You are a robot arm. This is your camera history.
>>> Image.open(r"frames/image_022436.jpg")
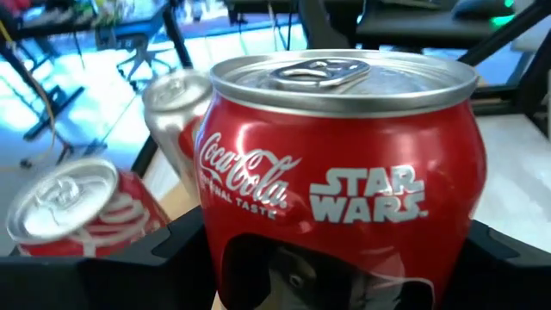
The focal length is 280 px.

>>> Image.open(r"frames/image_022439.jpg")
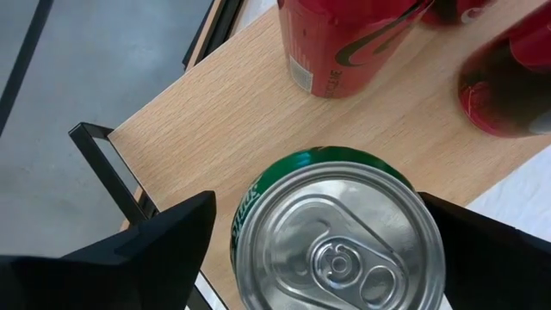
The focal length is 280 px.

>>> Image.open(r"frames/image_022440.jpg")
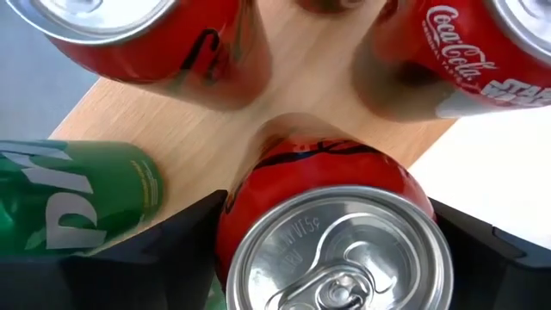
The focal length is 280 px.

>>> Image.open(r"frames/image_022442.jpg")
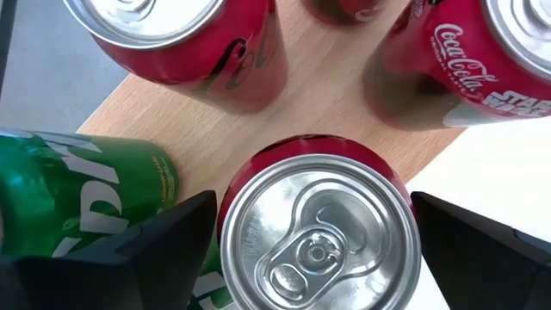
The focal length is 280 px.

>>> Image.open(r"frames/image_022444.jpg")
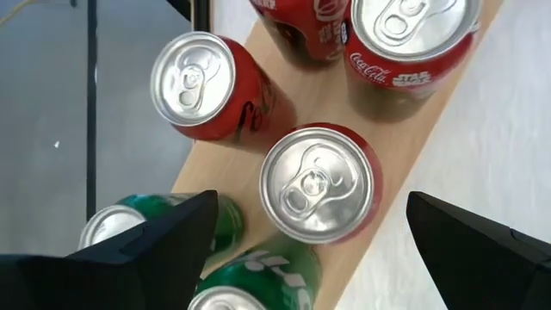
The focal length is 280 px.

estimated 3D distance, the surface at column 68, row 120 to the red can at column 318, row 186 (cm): 203.3
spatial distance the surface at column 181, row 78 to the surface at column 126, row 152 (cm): 159.7
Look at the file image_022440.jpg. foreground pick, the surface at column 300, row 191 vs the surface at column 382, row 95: surface at column 300, row 191
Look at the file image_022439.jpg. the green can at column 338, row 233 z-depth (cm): 7.8
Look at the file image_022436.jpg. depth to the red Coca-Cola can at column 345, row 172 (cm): 5.0
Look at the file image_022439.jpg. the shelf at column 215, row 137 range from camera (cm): 20.2
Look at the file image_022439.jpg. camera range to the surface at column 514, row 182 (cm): 32.4
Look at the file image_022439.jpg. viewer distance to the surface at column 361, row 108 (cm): 19.5
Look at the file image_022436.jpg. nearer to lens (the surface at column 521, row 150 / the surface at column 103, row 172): surface at column 103, row 172
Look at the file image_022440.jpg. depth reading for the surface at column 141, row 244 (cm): 6.7
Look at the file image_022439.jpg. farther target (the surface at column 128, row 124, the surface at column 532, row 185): surface at column 532, row 185
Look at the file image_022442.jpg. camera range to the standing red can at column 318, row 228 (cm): 8.0
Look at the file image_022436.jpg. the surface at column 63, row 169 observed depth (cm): 16.1
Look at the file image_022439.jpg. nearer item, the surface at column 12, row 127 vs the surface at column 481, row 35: surface at column 481, row 35
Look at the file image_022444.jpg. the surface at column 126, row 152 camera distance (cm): 154.1
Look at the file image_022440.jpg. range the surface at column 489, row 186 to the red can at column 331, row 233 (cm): 21.5
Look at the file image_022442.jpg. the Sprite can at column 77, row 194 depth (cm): 10.7
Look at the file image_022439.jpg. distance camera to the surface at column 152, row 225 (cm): 7.8
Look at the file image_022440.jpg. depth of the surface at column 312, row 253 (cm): 6.9
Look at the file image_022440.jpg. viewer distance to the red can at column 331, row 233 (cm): 6.9
